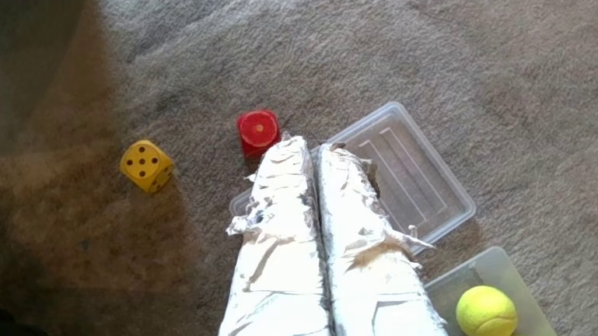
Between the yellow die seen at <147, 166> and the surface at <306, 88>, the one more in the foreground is the yellow die seen at <147, 166>.
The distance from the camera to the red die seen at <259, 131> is 62.7 cm.
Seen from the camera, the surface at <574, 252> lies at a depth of 66.1 cm.
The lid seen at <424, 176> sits 66.8 cm from the camera.
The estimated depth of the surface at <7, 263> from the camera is 61.4 cm.
